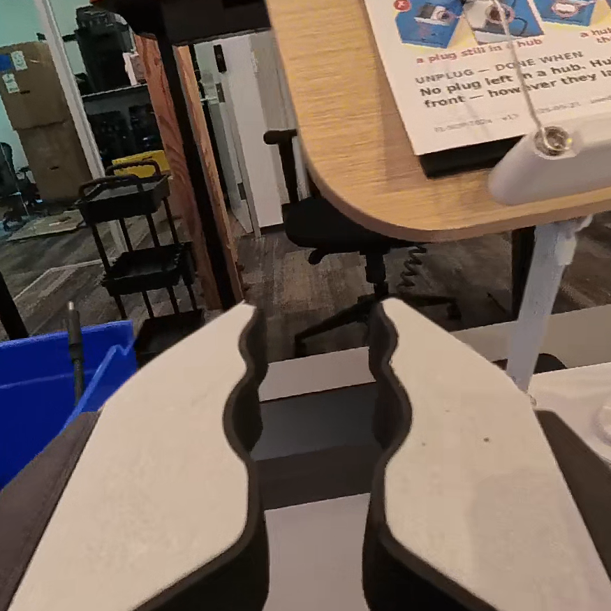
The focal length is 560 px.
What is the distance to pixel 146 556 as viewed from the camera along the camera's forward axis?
6.7cm

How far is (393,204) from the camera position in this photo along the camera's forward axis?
20.5 centimetres

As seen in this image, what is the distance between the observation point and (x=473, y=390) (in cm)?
9.5

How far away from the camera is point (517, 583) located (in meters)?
0.063

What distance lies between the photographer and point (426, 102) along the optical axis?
8.41 inches

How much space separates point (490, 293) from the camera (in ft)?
7.678

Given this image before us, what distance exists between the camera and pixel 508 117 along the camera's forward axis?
0.205 m

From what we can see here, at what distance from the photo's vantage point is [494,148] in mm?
202
